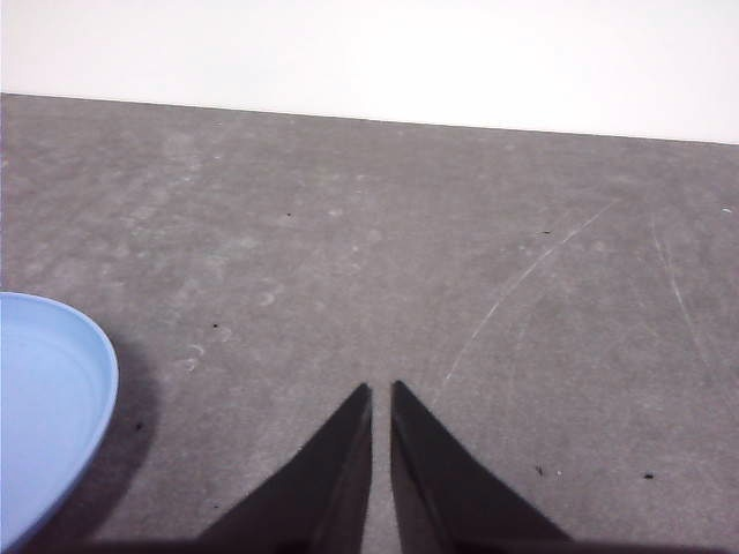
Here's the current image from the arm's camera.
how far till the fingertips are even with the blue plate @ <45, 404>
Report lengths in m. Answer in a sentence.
The approach-axis offset between the TCP and the blue plate @ <45, 404> is 0.119 meters.
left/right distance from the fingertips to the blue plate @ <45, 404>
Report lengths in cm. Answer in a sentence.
To line the gripper up with the blue plate @ <45, 404>, it needs to move 16.9 centimeters left.
